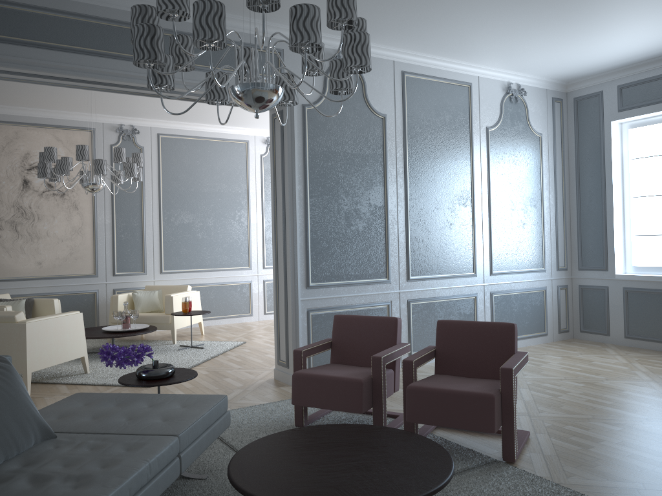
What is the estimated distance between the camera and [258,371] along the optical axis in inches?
194

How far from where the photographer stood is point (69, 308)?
6905 millimetres

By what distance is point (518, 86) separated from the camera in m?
5.80

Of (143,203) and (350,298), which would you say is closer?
(350,298)

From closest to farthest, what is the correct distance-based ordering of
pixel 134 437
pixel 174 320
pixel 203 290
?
pixel 134 437 < pixel 174 320 < pixel 203 290

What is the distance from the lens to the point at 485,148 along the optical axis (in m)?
5.53

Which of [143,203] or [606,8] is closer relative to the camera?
[606,8]

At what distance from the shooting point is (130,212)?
24.0 ft

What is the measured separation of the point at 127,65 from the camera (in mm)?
3781

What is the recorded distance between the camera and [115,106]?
6696mm

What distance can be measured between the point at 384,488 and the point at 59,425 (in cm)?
135

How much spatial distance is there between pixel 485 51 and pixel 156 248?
4.72m

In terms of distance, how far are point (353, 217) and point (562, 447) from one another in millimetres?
2372

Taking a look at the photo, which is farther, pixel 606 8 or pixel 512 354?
pixel 606 8

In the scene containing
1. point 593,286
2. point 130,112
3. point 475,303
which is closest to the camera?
point 475,303

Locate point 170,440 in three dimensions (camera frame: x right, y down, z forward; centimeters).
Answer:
(-60, 76, 214)

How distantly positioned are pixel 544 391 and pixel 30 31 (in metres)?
4.13

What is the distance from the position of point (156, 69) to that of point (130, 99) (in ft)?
13.9

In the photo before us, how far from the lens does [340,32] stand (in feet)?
14.8

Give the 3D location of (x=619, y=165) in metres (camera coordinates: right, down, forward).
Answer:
(2.94, -0.74, 5.85)

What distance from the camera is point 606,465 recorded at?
2.73 m

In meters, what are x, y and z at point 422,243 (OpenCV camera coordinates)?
(0.81, 0.05, 5.09)

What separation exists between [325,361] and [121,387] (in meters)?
1.61
